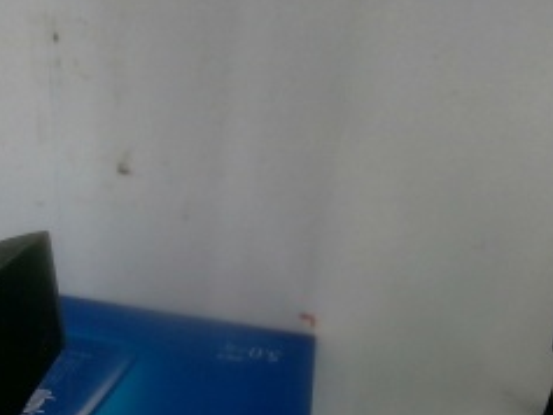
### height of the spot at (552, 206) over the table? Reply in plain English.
It's 0.0 cm up.

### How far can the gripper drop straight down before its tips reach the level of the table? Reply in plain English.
The drop is 16.0 cm.

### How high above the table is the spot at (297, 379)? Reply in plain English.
It's 4.6 cm up.

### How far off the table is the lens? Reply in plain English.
The camera is at 26.5 cm.

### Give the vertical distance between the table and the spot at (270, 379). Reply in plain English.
Its height is 4.9 cm.

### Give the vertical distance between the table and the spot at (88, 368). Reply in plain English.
It's 6.5 cm up.

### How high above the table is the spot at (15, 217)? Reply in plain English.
It's 0.0 cm up.

